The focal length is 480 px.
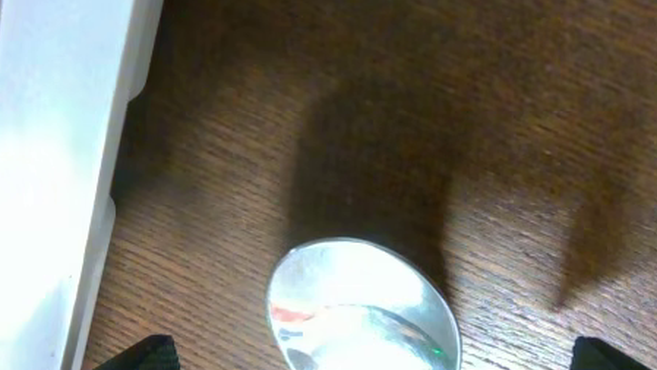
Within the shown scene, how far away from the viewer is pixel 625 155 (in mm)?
95

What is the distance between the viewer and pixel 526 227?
0.103 m

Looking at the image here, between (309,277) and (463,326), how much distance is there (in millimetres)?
39

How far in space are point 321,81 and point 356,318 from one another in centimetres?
5.4

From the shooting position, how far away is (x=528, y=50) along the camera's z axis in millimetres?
95

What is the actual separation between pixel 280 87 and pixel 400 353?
67 millimetres

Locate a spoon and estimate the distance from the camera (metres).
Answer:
[366,332], 0.109 metres

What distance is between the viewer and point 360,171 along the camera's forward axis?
109mm

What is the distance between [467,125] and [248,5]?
0.180 ft

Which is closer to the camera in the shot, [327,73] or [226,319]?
[327,73]

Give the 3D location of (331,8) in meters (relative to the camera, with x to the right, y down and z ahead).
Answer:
(0.001, -0.038, 0.102)

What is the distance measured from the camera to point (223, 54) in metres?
0.110

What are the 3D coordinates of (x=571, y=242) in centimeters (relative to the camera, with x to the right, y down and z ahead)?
(5.4, 1.3, 10.1)

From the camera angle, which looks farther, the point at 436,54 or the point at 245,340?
the point at 245,340

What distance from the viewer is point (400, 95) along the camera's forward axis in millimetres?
103

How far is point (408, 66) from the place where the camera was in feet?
0.331

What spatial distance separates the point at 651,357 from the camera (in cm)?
10.3

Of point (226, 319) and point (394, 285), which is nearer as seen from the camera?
point (394, 285)
